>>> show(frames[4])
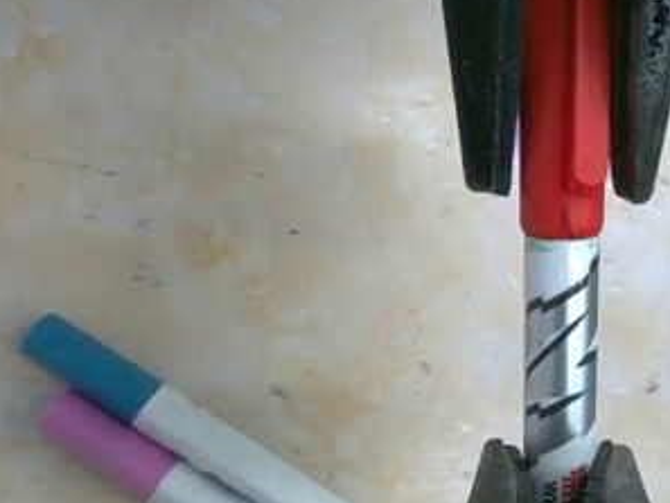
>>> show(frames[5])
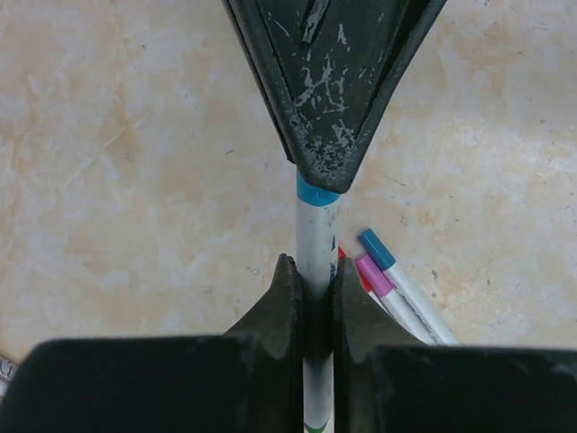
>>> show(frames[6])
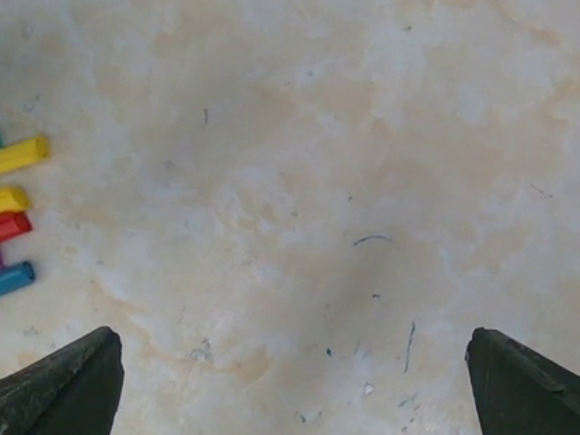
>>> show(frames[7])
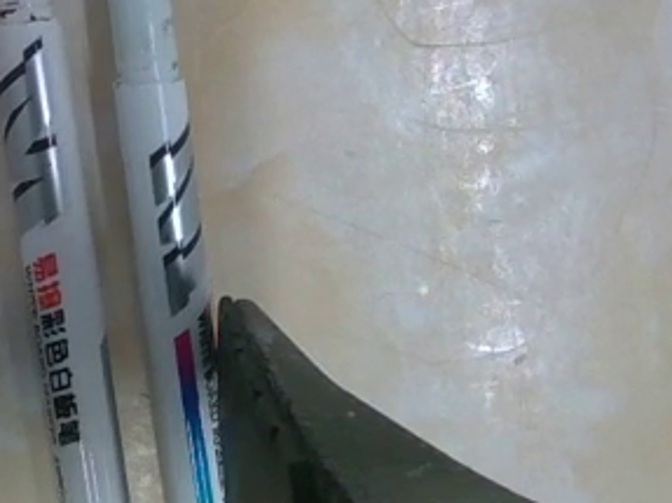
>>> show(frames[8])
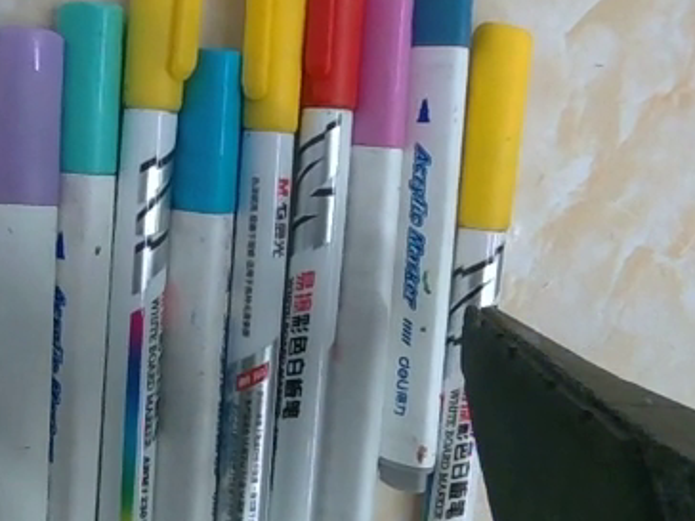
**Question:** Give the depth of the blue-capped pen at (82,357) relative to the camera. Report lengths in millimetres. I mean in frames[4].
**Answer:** Estimated at 243 millimetres.

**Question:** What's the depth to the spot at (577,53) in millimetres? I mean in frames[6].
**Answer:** Around 297 millimetres.

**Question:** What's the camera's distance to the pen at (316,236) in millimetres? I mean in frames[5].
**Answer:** It's roughly 112 millimetres from the lens.

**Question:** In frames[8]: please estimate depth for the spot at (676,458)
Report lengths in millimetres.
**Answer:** Roughly 88 millimetres from the viewpoint.

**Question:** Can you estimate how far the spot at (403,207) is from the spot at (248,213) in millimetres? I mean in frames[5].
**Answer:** Around 114 millimetres.

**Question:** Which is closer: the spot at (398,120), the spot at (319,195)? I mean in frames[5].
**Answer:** The spot at (319,195) sits closer.

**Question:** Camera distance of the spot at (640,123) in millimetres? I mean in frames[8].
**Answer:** Around 200 millimetres.

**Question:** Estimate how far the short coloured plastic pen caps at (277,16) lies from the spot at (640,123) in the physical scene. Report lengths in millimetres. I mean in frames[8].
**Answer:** Estimated: 95 millimetres.

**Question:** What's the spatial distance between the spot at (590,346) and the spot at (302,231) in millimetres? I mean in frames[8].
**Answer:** Roughly 82 millimetres.

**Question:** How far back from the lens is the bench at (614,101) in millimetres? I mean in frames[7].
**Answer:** Somewhere near 166 millimetres.

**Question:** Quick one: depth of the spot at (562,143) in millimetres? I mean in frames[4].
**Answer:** I'd say 117 millimetres.

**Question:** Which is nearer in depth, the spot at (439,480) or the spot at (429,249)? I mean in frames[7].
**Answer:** The spot at (439,480) is closer.

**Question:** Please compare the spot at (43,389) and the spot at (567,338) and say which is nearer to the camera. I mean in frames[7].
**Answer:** The closer one is the spot at (43,389).

